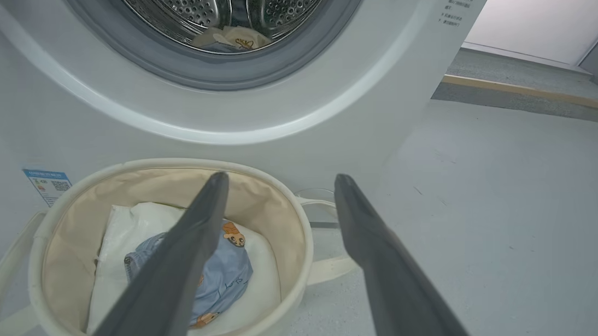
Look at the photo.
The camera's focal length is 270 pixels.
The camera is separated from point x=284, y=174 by 457 millimetres.
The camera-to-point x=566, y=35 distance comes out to 1296 millimetres.
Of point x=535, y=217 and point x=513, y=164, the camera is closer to point x=535, y=217.
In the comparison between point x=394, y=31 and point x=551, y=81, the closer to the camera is point x=394, y=31.
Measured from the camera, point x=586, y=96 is 1235 millimetres away.
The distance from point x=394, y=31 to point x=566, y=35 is 1666 millimetres.
